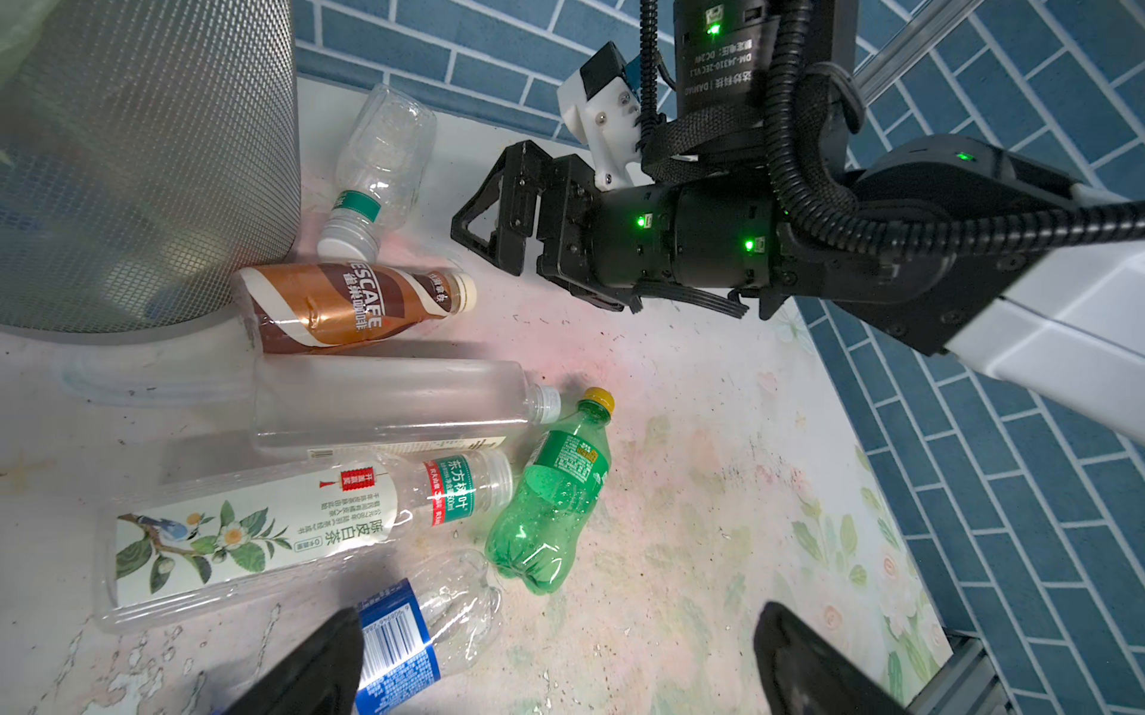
(1) Sanity check: how long is the green bottle really (cm)?
Solution: 15.8
(2) Looking at the green bottle, how wide is it (cm)?
Solution: 5.7
(3) Which is nearer to us in this shot, the white cap at <542, 395> or the green bottle?
Solution: green bottle
